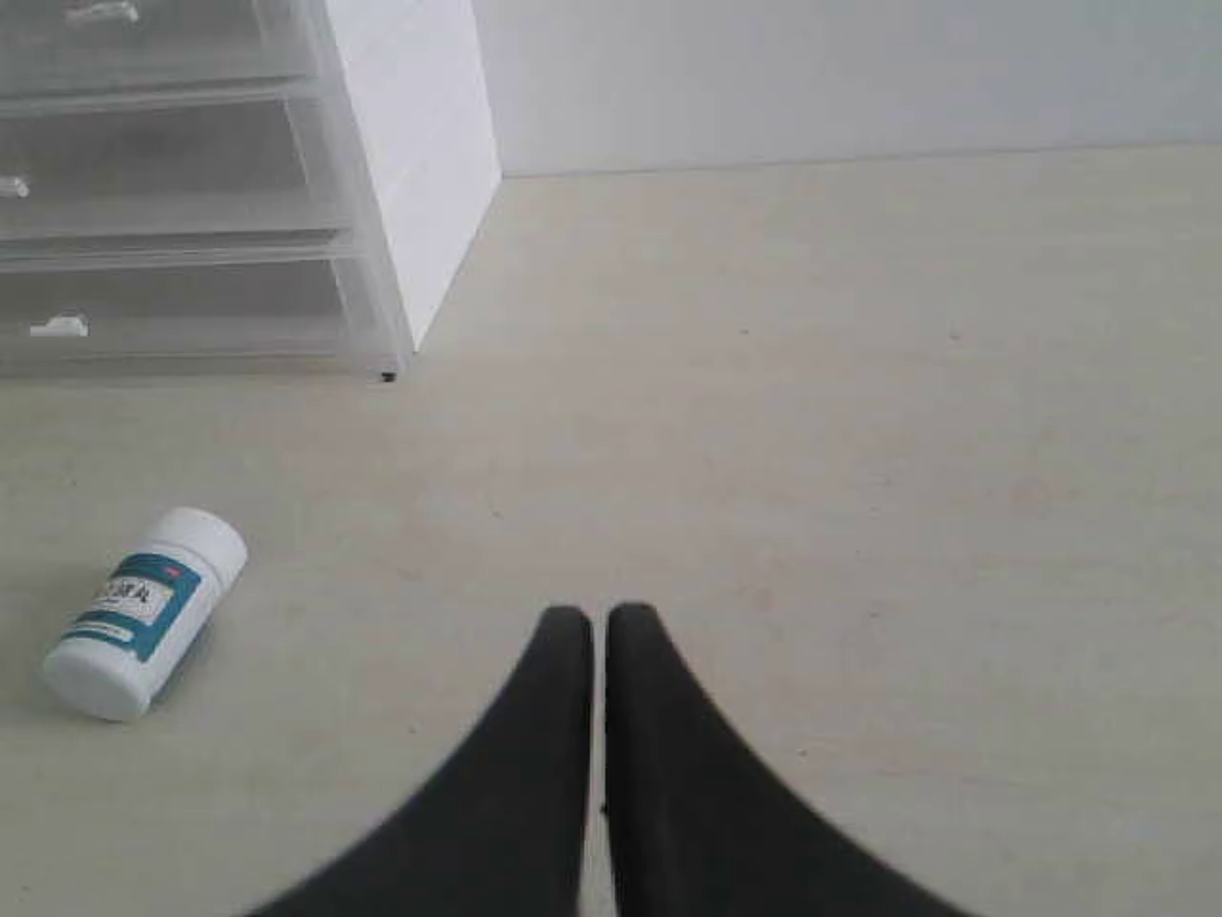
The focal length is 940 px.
Operator: The bottle near (146, 612) width? Tell me briefly.
Robot: 3.7 centimetres or so.
